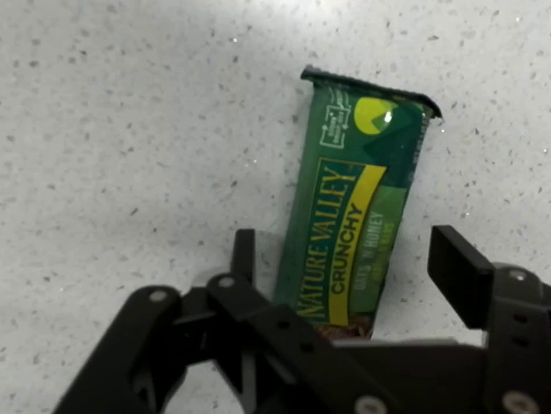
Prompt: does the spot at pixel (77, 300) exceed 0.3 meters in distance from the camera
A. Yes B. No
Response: B.

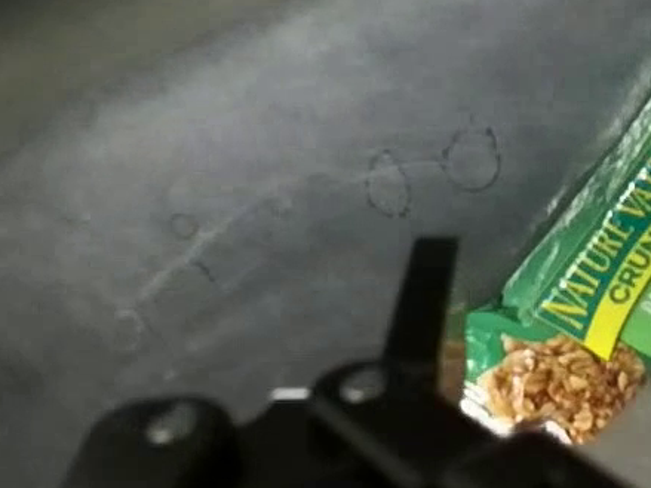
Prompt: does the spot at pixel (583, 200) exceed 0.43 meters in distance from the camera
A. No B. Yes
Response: A.

